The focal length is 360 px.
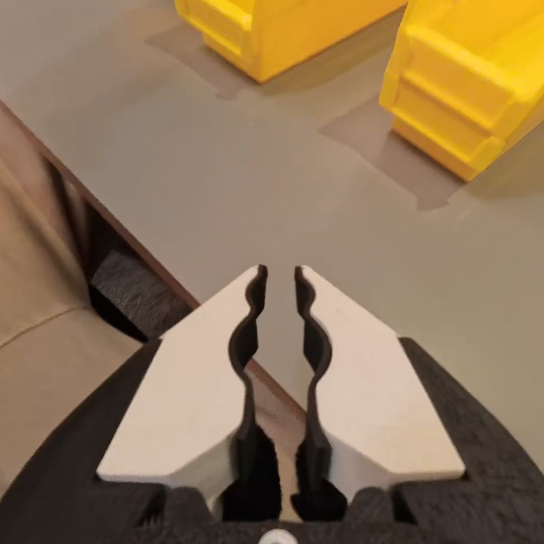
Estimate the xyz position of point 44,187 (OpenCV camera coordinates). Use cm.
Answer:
(-21.9, -7.7, 36.5)

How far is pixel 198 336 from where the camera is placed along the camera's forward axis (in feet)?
0.311

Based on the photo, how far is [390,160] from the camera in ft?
0.968

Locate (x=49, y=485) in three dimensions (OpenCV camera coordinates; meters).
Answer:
(-0.038, 0.037, 0.060)

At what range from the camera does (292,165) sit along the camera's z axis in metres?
0.289

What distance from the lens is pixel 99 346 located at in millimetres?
254

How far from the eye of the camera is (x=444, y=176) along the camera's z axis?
0.945 feet

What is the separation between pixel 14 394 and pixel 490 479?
26.1 cm

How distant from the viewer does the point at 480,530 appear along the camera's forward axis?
0.050m

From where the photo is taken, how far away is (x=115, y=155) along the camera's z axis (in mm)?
288

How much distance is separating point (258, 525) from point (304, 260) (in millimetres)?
200

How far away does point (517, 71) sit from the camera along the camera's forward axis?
34.2 cm

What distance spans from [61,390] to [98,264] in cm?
22.6

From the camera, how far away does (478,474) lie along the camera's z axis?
0.192ft

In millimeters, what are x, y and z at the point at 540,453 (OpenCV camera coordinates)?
(145, 99, 180)
